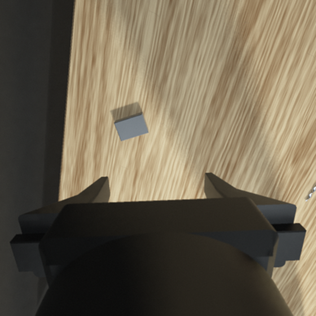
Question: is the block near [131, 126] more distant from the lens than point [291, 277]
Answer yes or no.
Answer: no

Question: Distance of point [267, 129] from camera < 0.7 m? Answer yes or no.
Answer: yes

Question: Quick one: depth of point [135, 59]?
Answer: about 248 mm

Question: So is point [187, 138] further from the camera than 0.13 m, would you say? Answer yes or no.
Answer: yes

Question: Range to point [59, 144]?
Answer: about 432 mm

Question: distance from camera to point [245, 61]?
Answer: about 251 mm

